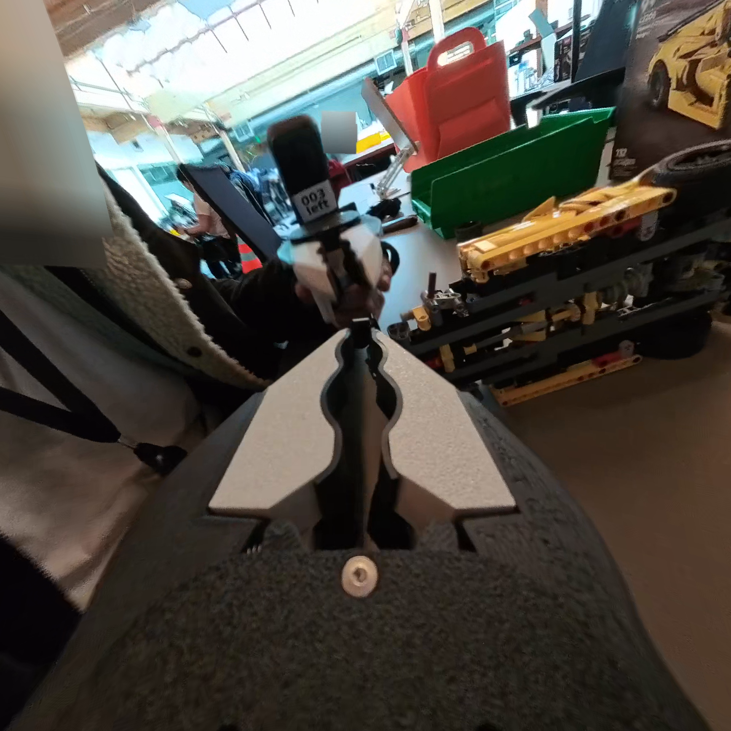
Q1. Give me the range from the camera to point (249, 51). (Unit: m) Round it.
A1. 4.59 metres.

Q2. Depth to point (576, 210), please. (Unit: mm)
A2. 183 millimetres.

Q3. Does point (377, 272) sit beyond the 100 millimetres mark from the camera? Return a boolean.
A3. True

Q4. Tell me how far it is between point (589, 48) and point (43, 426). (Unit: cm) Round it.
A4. 171 centimetres.

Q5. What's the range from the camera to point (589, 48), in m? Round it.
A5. 1.05 metres.

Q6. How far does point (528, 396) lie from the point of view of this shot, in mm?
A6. 234 millimetres.

